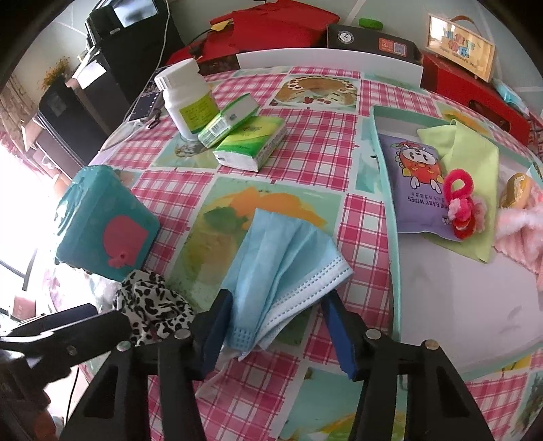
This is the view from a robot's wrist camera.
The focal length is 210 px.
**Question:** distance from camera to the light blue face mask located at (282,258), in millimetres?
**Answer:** I'd say 109 mm.

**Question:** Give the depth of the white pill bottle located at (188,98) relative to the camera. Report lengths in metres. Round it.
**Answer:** I'd estimate 0.17 m.

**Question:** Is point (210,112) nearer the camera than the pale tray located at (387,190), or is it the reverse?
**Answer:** The pale tray located at (387,190) is nearer.

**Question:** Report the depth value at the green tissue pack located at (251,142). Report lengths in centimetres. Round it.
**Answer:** The depth is 17 cm.

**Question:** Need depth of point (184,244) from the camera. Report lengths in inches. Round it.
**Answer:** The depth is 6 in.

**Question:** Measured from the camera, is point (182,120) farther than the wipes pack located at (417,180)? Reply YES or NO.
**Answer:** YES

